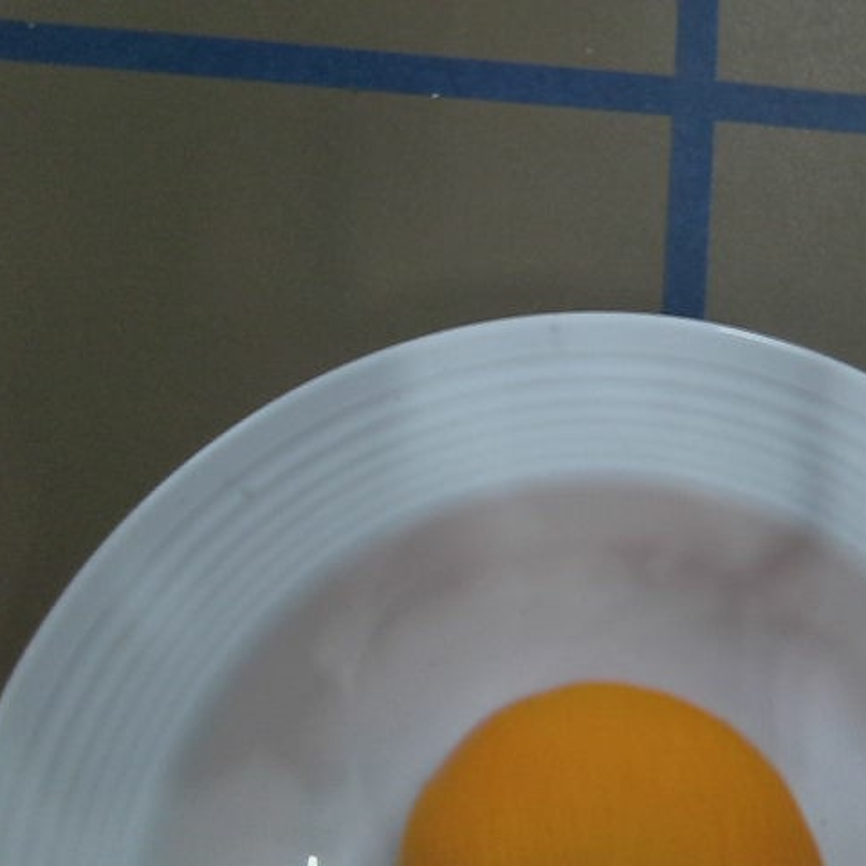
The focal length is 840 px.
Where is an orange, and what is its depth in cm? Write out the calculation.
Position in the image: (585, 774)
Edges: (435, 774), (778, 774)
Size in the image = 778 - 435 = 343 px
Actual size ~ 6.7 cm
Depth = focal length * actual size / size in the image = 840 * 6.7 / 343 = 16.4 cm
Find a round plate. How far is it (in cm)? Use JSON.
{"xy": [493, 513], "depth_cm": 16.4}
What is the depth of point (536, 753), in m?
0.160
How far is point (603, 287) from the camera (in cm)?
19.2
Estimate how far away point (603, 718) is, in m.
0.164
